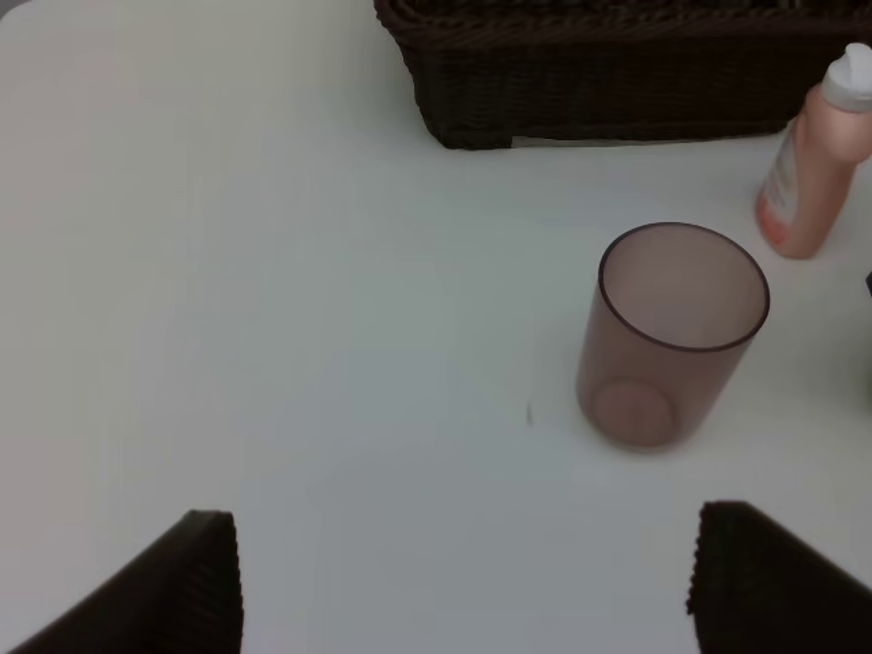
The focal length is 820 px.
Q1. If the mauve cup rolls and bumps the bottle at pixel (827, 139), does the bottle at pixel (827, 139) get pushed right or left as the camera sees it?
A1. right

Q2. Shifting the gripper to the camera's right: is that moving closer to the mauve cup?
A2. yes

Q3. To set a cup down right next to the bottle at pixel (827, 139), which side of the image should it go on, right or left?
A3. right

